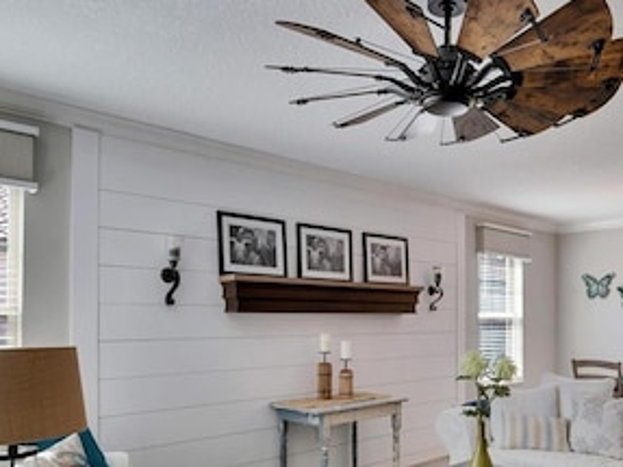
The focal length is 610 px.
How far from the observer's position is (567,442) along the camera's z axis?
373cm

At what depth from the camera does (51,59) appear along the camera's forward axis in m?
3.13

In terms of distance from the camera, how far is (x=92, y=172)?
389cm

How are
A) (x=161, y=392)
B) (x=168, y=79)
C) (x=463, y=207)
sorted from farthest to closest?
(x=463, y=207) → (x=161, y=392) → (x=168, y=79)

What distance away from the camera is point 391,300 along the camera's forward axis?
5102 millimetres

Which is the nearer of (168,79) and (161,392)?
(168,79)

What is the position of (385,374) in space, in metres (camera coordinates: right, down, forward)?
(0.65, 1.23, 5.12)

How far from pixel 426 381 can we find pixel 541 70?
3955 mm

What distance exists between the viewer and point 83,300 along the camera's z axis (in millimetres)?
3743

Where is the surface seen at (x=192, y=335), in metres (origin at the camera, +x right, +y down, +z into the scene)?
(-0.76, 0.69, 4.15)

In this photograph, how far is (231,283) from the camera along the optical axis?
422cm

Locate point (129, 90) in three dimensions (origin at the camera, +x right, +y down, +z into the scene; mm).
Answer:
(-900, -710, 3446)

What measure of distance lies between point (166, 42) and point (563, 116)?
1.69m

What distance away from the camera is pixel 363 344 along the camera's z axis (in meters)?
5.02

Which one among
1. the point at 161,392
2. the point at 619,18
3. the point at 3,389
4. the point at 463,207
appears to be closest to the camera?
the point at 3,389

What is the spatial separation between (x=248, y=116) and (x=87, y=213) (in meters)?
1.09

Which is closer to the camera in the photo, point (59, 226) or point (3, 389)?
point (3, 389)

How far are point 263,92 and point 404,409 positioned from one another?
3.12m

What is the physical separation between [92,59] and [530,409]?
3317 millimetres

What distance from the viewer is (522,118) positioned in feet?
7.59

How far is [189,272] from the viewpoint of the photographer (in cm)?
421

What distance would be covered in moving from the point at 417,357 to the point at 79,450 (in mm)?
3117

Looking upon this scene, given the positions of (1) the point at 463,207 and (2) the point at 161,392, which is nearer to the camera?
(2) the point at 161,392
